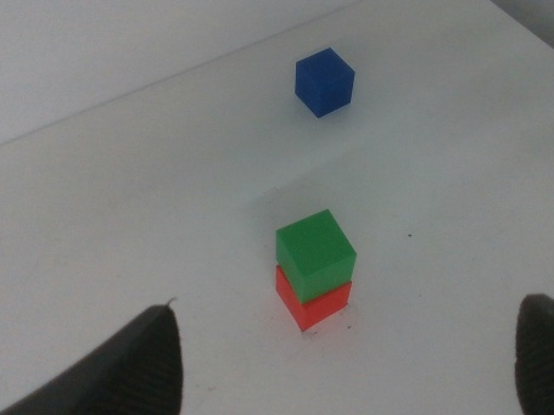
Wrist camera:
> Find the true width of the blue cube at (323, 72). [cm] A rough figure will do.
7 centimetres
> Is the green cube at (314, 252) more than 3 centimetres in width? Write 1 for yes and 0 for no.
1
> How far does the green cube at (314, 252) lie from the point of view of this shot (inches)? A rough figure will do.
17 inches
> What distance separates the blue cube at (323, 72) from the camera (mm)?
637 millimetres
